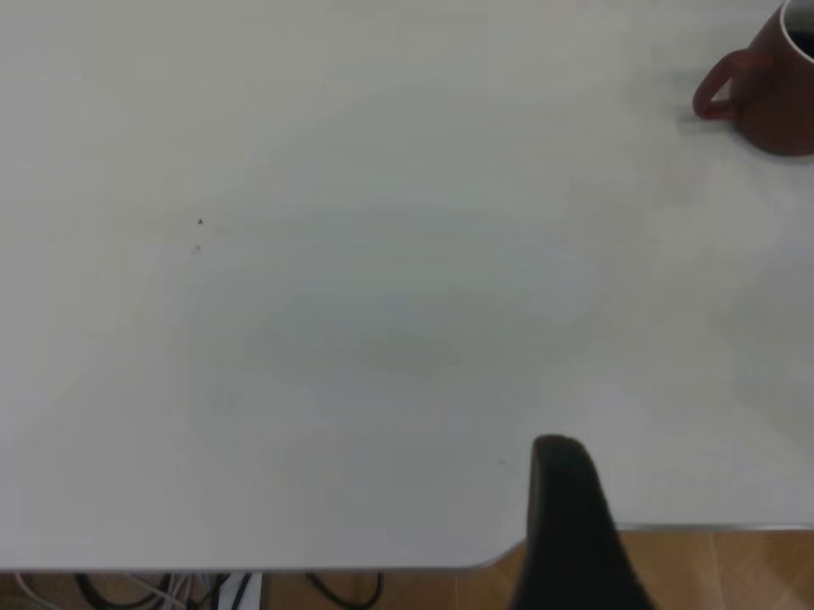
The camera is 0.470 metres above the tabletop.
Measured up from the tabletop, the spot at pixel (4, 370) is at 0.000 metres.
